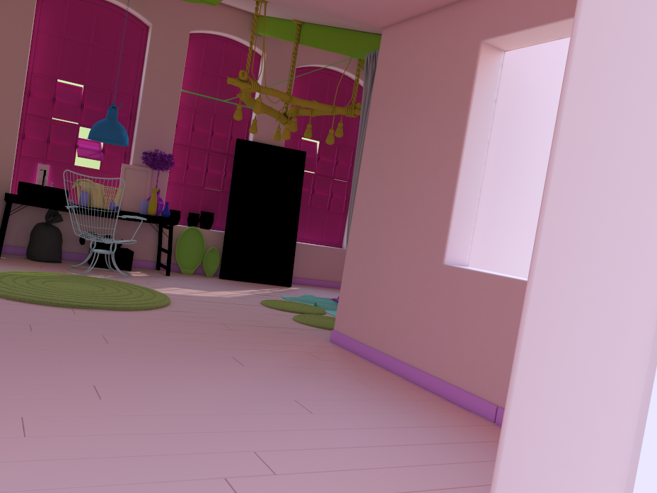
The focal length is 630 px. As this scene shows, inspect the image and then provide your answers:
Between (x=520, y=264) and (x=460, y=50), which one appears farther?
(x=520, y=264)

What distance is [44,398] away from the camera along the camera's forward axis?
312cm

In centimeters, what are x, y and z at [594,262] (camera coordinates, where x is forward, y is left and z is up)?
(89, -38, -2)

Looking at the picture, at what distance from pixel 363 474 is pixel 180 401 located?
3.82 feet

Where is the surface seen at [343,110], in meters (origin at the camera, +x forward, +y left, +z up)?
(7.28, -0.17, 1.57)

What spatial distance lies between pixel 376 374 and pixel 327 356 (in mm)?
549

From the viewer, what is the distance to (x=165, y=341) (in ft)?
15.6

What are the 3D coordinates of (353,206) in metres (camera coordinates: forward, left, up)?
(5.84, -0.24, 0.37)

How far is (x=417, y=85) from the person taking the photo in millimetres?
5180

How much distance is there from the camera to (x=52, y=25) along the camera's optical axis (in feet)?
28.7

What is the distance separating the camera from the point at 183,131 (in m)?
9.73

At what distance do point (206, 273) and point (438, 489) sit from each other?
7290 millimetres

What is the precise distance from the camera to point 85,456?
2517 millimetres

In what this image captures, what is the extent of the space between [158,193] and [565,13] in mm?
6533

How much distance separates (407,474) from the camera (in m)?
2.86

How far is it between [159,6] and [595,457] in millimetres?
9542

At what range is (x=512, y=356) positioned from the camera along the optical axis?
391cm

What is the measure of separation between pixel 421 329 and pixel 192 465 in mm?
2509

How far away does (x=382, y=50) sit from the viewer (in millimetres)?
5740

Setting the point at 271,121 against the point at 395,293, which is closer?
the point at 395,293

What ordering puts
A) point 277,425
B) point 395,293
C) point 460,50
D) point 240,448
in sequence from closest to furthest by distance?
point 240,448 < point 277,425 < point 460,50 < point 395,293

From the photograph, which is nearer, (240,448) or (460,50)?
(240,448)

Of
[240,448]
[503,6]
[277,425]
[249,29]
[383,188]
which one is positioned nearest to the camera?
[240,448]
